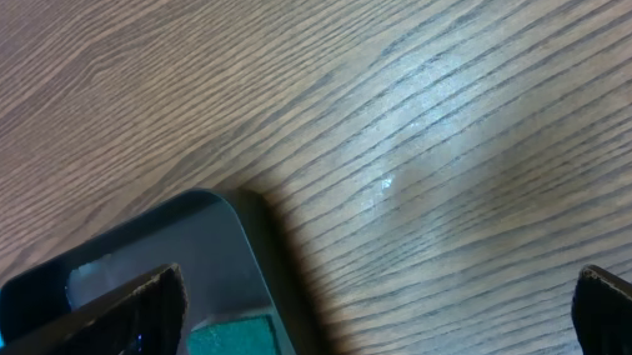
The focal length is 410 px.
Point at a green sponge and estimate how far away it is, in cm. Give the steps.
Pixel: (237, 340)
Opposite edges: (187, 339), (275, 339)
Size in pixels = 275 - 187 = 88 px
Actual size: about 5.5 cm
Distance from the camera = focal length * actual size / size in pixels = 410 * 5.5 / 88 = 25.6 cm
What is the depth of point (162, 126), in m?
0.263
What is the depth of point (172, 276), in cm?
9.1
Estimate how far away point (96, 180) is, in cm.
27.8
